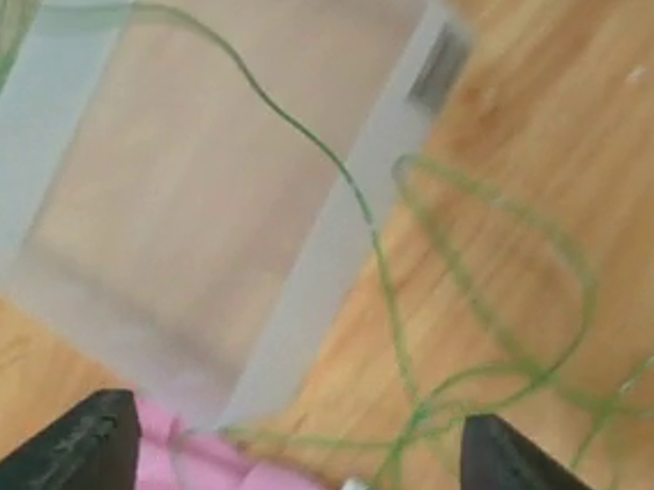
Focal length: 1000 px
<question>The spot at pixel 390,95 is how far from the camera?</question>
<answer>About 13.0 inches.</answer>
<question>Which of the spot at pixel 388,120 or the spot at pixel 318,31 is the shorter distance from the camera?</question>
<answer>The spot at pixel 388,120.</answer>
<question>Find the depth of the spot at pixel 312,136.</question>
<answer>About 15.6 inches.</answer>
<question>Report the depth value at the spot at pixel 563,431.</question>
<answer>About 13.9 inches.</answer>
<question>I'd like the distance from the camera to the spot at pixel 604,316.</question>
<answer>About 13.9 inches.</answer>
<question>How far is the spot at pixel 563,431 located from the spot at pixel 643,159?</question>
<answer>About 3.9 inches.</answer>
<question>Along the viewing direction, how far away is the spot at pixel 643,159?</question>
<answer>About 13.8 inches.</answer>
